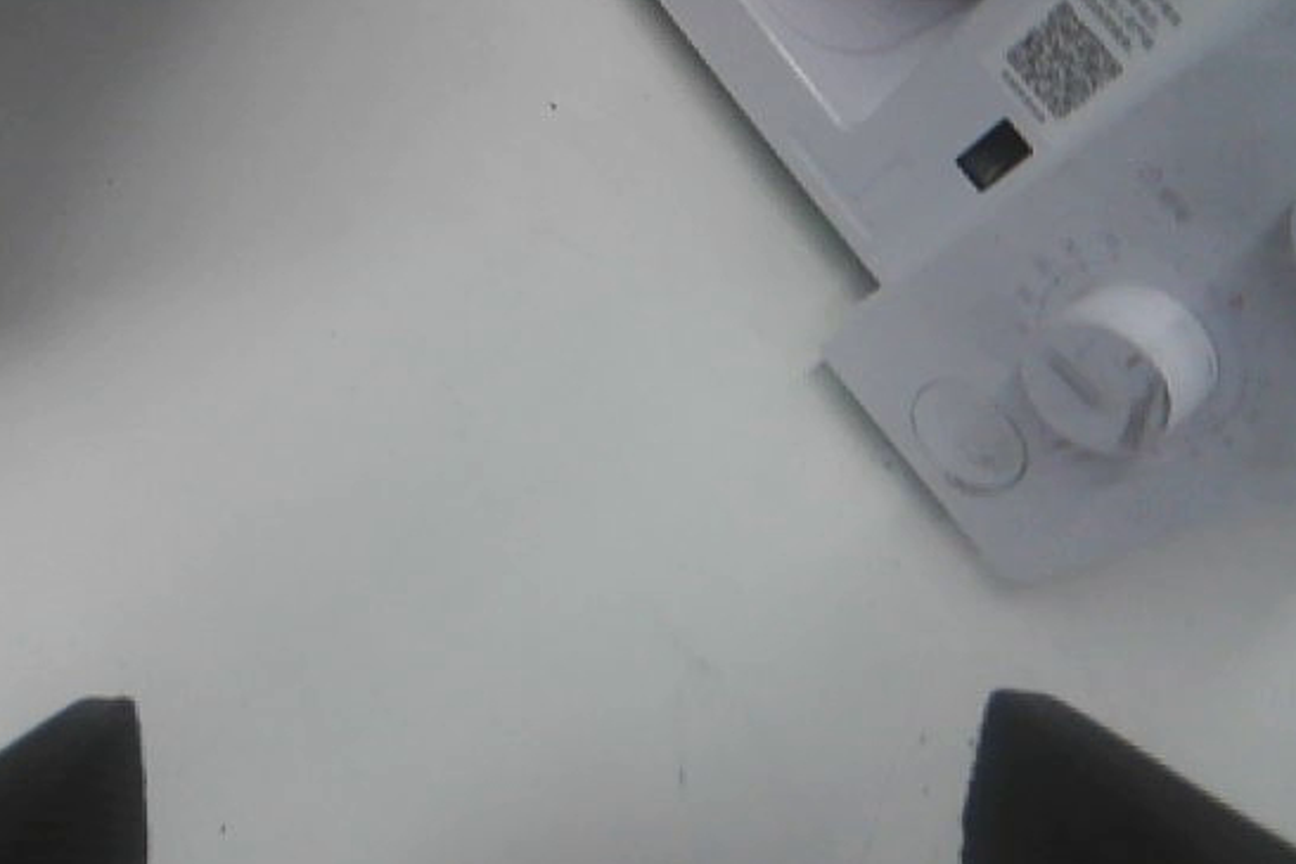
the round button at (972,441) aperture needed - 3.6 cm
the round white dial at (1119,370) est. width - 4.0 cm
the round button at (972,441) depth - 33.1 cm
